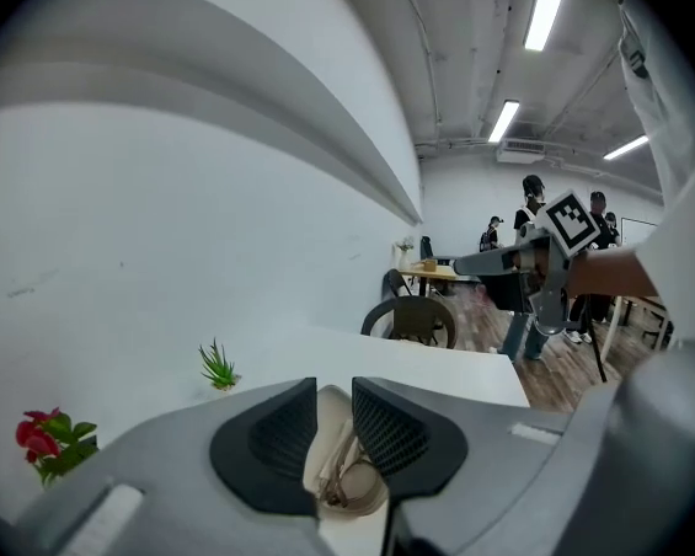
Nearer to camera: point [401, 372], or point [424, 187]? point [401, 372]
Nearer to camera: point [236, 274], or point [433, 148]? point [236, 274]
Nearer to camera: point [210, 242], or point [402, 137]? point [210, 242]
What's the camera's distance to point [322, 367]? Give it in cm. ~40.8 cm
